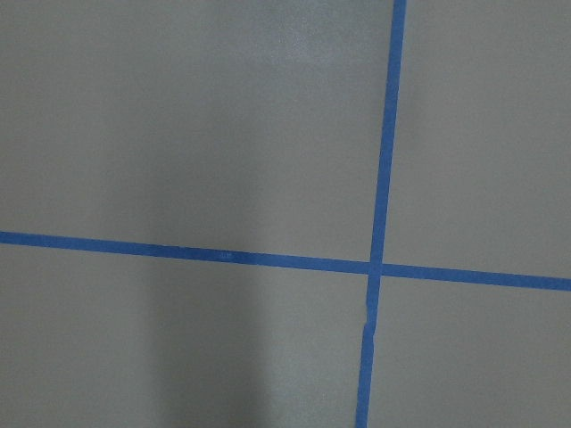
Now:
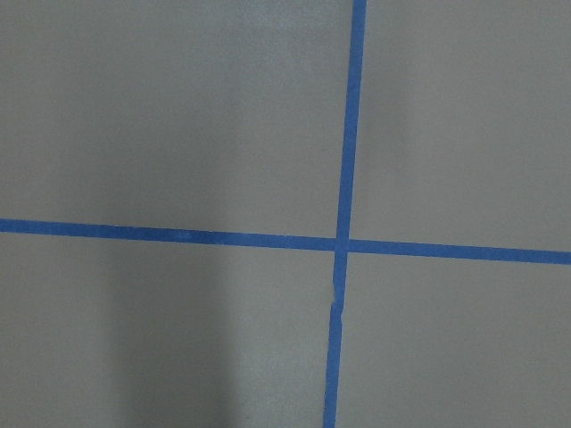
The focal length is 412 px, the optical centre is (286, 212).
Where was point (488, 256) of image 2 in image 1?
[517, 283]
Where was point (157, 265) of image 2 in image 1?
[201, 283]
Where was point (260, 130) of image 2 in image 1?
[300, 159]
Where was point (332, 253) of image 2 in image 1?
[365, 276]
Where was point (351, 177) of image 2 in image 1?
[385, 205]
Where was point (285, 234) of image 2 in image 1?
[321, 257]
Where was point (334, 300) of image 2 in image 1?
[366, 321]
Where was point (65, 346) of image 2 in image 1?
[114, 356]
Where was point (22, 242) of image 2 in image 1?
[78, 259]
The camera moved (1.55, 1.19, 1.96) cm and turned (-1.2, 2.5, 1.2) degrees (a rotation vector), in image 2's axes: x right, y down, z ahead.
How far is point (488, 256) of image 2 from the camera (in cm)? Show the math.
In image 1: (517, 283)
Lens distortion: small
Without the rotation = (517, 283) rotated by (1.2, -2.5, -1.2) degrees = (495, 268)
Shift in y = 268 - 256 = 12 px
Pixels from centre = 268 - 212 = 56 px
Depth = (focal length * move down - pixels from centre * move ahead) / shift = (412 * 1.19 - 56 * 1.96) / 12 = (490.28 - 109.76) / 12 = 380.52 / 12 = 31.7 cm
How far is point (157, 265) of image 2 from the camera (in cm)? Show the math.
In image 1: (201, 283)
Lens distortion: small
Without the rotation = (201, 283) rotated by (1.2, -2.5, -1.2) degrees = (184, 277)
Shift in x = 184 - 157 = 27 px
Pixels from centre = 184 - 286 = -102 px
Depth = (focal length * move right - pixels from centre * move ahead) / shift = (412 * 1.55 - (-102) * 1.96) / 27 = (638.6 - (-199.92)) / 27 = 838.52 / 27 = 31.1 cm
